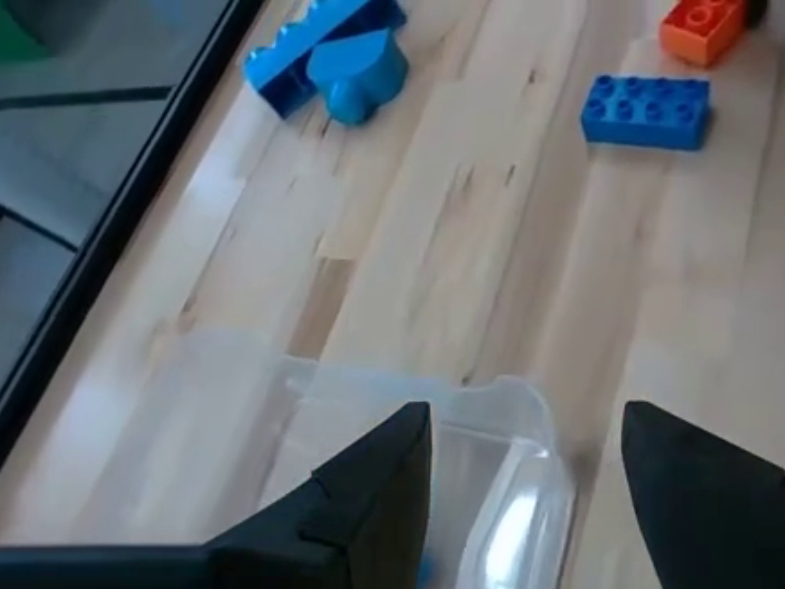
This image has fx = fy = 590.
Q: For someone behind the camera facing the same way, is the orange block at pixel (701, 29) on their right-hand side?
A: yes
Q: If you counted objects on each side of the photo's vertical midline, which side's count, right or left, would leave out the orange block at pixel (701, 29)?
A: left
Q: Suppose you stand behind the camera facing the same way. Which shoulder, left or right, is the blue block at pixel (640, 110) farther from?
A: left
